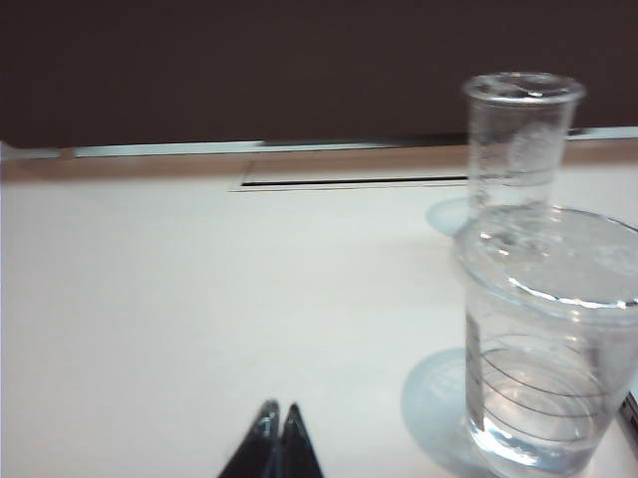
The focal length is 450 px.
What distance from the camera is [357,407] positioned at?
285 mm

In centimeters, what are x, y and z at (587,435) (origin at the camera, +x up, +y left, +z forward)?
(-9.0, -12.0, 21.0)

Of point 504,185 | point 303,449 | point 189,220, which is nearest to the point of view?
point 303,449

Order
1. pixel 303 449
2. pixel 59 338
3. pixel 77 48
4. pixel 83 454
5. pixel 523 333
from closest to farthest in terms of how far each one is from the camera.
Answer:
pixel 303 449 < pixel 523 333 < pixel 83 454 < pixel 59 338 < pixel 77 48

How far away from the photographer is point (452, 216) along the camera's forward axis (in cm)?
50.2

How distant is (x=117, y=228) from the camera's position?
0.514 metres

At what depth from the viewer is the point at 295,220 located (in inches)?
20.08

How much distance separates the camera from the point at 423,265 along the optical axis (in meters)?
0.421

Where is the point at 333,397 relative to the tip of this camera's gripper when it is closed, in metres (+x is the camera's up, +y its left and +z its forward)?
(-0.064, -0.013, 0.197)

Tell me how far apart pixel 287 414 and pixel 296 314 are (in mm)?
98

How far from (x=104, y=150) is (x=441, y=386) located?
2.162ft

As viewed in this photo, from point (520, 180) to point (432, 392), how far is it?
0.206 metres

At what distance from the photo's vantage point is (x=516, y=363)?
196 mm

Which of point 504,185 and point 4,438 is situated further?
point 504,185

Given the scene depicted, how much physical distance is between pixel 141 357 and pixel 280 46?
46.3cm

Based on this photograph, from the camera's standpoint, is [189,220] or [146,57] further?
[146,57]

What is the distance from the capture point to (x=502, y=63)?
63.2 cm

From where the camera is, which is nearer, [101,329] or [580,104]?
[101,329]

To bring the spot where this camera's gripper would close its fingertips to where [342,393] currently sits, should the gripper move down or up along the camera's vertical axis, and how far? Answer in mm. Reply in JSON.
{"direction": "down", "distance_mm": 62}

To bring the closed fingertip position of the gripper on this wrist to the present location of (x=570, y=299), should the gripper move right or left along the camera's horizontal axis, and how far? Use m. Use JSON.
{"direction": "right", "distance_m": 0.100}

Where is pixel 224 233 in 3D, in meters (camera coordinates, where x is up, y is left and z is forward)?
(0.007, 0.112, 0.492)

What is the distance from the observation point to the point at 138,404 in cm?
29.6

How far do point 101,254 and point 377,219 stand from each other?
292 millimetres

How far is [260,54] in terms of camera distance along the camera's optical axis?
63.1cm

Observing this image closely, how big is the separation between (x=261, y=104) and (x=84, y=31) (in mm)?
255

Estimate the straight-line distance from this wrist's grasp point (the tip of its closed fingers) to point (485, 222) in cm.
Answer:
15.2

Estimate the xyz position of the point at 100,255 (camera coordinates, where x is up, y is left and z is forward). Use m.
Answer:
(-0.016, 0.232, 0.464)
